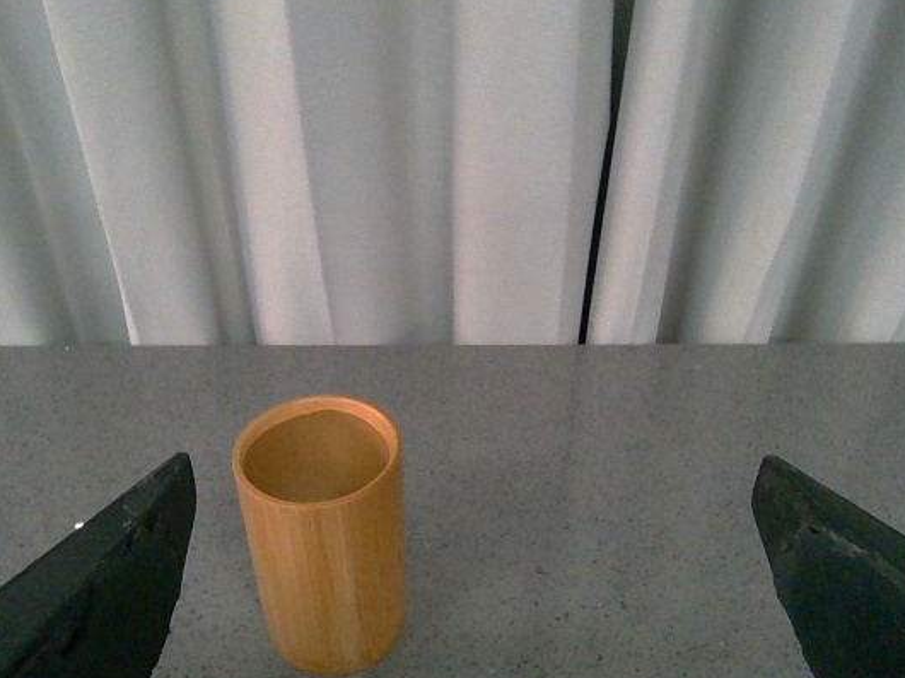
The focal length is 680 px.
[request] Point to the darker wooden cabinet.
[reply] not in the image
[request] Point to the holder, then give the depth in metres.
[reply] (321, 533), 0.30 meters
